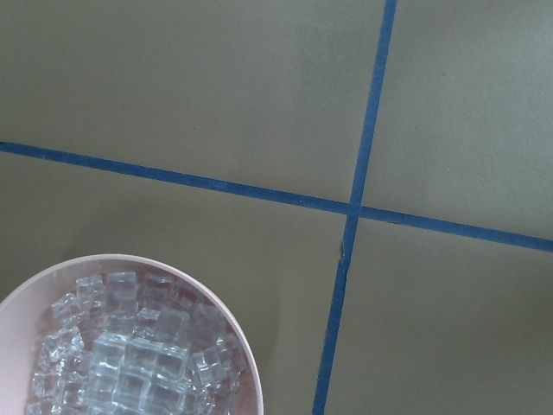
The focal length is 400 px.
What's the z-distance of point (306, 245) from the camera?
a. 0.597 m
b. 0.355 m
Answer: b.
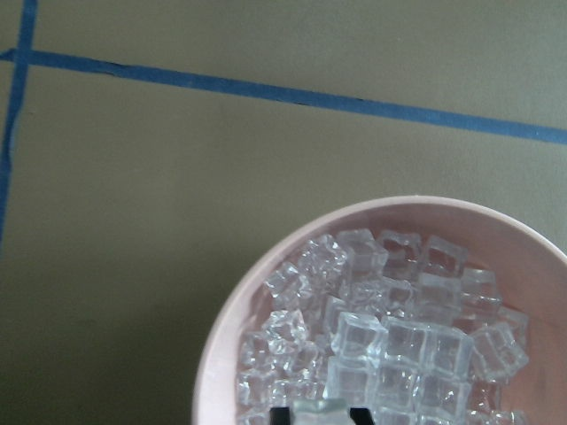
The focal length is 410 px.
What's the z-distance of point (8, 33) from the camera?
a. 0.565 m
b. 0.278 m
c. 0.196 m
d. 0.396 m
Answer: b.
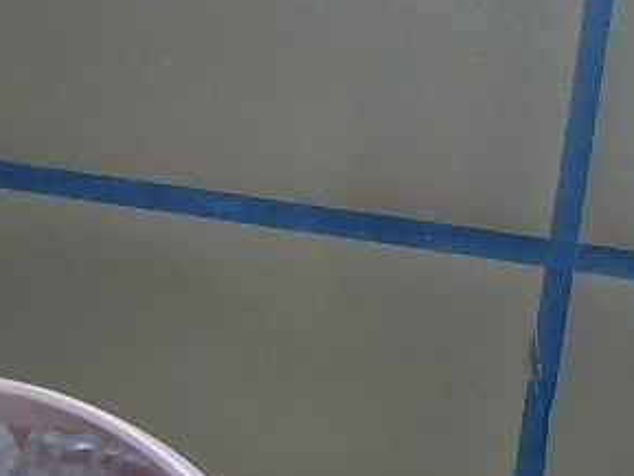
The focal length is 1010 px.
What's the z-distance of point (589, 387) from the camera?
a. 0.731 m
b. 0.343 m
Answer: b.
